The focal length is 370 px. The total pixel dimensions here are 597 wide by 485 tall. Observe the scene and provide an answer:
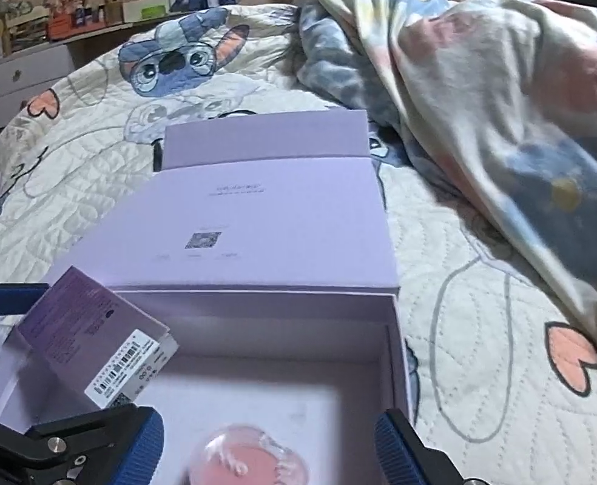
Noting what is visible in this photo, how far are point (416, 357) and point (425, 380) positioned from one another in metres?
0.01

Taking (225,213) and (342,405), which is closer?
(342,405)

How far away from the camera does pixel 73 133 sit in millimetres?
459

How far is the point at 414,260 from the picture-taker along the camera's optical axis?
10.68 inches

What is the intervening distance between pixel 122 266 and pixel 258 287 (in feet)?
0.30

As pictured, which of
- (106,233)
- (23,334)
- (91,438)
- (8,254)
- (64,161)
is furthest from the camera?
(64,161)

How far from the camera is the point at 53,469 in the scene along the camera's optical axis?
8.4 centimetres

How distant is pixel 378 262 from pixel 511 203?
0.575 feet

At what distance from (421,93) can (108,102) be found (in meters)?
0.48

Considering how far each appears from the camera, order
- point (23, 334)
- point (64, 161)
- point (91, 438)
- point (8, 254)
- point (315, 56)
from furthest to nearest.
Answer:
1. point (315, 56)
2. point (64, 161)
3. point (8, 254)
4. point (23, 334)
5. point (91, 438)

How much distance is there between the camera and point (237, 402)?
0.19 metres

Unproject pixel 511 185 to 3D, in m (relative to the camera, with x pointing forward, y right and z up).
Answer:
(0.288, 0.185, 0.058)

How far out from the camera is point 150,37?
556 mm

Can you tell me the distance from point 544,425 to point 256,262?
0.19 metres

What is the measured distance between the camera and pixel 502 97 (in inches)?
12.50

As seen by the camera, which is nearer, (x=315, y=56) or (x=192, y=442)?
(x=192, y=442)

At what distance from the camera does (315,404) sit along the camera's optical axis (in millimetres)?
185

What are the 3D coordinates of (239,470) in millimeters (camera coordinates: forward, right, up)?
(150, -27, -106)

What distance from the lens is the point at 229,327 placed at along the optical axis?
198 millimetres

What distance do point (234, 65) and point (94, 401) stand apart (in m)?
0.66

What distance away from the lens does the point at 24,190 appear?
36.3 centimetres

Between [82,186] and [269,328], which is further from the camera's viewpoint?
[82,186]

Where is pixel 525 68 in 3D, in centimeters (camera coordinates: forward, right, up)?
(30.3, 23.1, 18.9)
